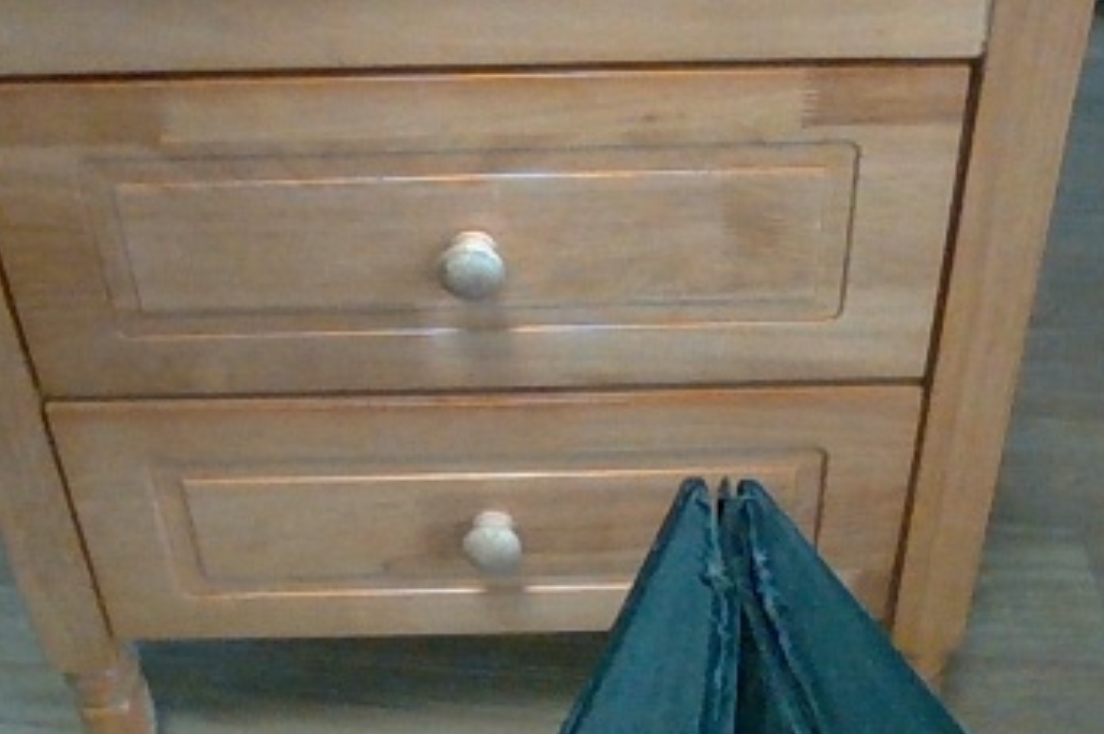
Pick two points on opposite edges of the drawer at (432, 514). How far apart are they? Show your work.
Actual span ~ 36.1 cm
Edge pixels: (81, 522), (901, 505)
Apparent span = sqrt((901 - 81)**2 + (522 - 505)**2) = 820 px
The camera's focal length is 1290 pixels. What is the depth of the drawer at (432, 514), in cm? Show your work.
Distance = focal length * actual span / apparent span = 1290 * 36.1 / 820 = 56.8 cm
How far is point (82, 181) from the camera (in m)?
0.47
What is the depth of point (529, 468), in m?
0.55
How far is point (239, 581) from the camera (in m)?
0.58
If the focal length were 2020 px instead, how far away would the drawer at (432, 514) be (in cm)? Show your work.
Distance = focal length * actual span / apparent span = 2020 * 36.1 / 820 = 88.9 cm
